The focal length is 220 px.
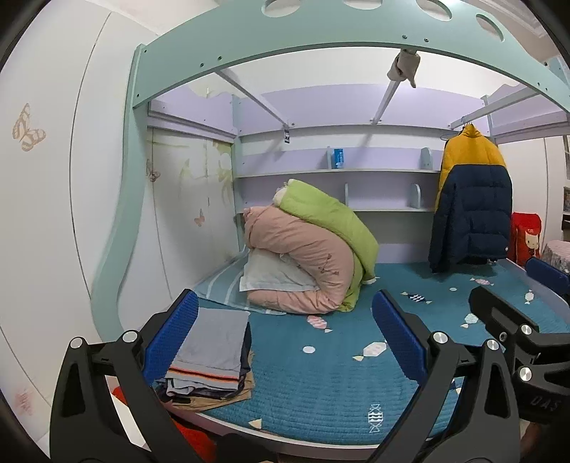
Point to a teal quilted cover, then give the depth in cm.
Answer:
[321, 385], 53.0 cm

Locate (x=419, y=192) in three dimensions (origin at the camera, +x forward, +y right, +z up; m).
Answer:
(1.101, 0.798, 0.215)

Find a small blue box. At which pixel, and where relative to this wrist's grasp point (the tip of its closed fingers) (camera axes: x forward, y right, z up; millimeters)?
(338, 157), offset (1120, 330, 468)

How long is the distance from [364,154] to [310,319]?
40.38 inches

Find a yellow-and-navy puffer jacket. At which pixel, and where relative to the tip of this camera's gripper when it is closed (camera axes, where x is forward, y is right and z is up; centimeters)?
(470, 199), offset (71.1, 99.2, 19.1)

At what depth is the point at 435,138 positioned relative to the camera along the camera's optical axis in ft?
3.540

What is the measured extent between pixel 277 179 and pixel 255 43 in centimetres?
101.5

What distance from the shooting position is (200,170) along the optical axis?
3.635 feet

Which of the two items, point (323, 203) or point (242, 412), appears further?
point (323, 203)

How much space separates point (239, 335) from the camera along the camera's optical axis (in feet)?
1.876

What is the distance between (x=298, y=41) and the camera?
406mm

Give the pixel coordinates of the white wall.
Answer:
[53, 214]

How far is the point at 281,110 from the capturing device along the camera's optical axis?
4.346 feet

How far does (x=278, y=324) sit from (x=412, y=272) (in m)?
0.887

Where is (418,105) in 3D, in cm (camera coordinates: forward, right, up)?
(104.5, 86.6, 80.2)

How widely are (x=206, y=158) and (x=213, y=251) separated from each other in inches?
21.57

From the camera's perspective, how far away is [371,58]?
42.05 inches

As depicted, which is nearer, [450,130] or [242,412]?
[242,412]

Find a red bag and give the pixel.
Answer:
(526, 235)

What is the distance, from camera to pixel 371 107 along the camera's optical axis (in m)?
1.163

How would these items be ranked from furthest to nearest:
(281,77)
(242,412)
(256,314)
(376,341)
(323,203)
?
1. (281,77)
2. (323,203)
3. (256,314)
4. (376,341)
5. (242,412)

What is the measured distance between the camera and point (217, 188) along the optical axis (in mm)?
1283
